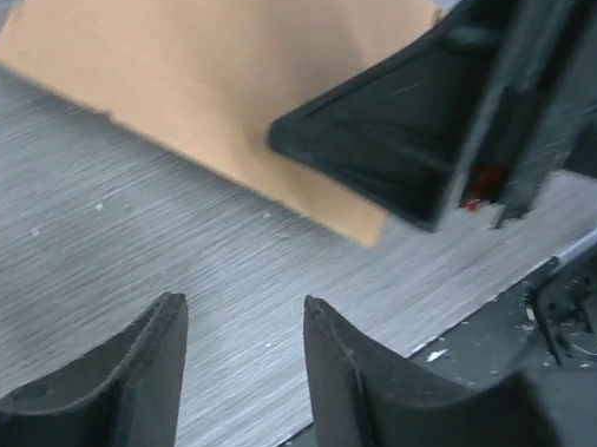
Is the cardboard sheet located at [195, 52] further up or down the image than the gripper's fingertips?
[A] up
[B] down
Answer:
A
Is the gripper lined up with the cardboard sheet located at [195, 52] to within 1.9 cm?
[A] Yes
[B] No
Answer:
B
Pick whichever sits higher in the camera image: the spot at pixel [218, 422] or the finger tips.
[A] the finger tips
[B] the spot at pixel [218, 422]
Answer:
A
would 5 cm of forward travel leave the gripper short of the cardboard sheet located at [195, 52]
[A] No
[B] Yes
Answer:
B
